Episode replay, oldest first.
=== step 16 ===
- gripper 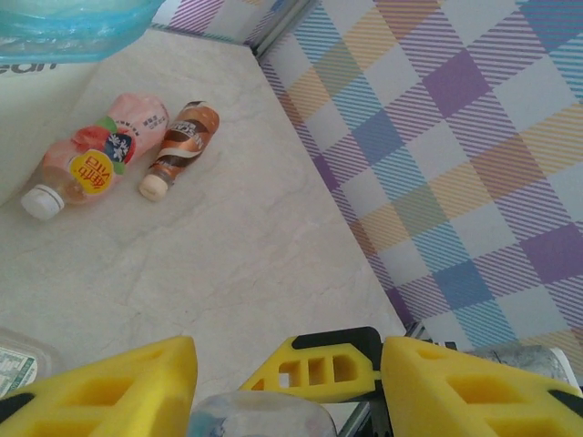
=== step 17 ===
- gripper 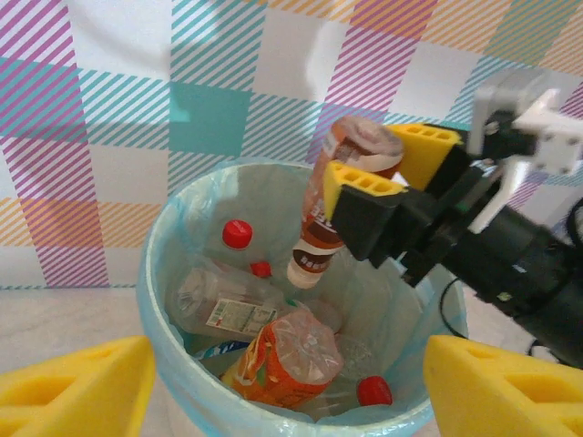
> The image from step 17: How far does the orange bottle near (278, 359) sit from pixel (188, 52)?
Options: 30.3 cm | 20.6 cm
30.3 cm
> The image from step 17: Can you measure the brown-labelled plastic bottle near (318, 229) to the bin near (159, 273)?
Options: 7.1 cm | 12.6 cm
12.6 cm
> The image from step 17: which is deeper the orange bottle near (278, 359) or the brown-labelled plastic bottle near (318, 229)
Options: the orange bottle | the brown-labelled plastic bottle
the brown-labelled plastic bottle
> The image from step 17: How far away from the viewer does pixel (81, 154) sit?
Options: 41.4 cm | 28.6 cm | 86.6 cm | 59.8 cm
41.4 cm
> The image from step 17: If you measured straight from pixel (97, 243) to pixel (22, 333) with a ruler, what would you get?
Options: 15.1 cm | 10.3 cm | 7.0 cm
15.1 cm
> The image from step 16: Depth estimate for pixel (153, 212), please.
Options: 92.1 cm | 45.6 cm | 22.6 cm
45.6 cm
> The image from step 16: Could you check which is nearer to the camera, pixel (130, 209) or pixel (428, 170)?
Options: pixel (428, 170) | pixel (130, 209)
pixel (130, 209)
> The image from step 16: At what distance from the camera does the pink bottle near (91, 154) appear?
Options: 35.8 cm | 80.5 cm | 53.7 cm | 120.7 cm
35.8 cm
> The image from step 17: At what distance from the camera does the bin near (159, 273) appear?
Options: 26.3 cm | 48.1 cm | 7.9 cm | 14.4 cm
26.3 cm
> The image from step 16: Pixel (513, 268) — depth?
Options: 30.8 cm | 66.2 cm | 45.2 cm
66.2 cm
